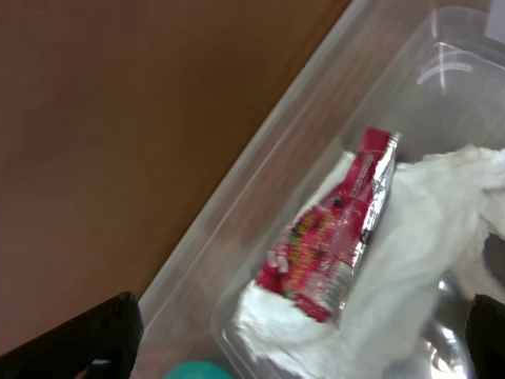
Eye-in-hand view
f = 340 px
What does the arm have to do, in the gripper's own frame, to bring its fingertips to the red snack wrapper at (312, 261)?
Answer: right by 0.7 centimetres, down by 7.3 centimetres and forward by 12.1 centimetres
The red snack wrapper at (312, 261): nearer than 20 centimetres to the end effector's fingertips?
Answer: yes
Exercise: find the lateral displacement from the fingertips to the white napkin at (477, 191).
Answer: right by 10.7 centimetres
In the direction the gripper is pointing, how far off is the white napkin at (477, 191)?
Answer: about 11.9 centimetres
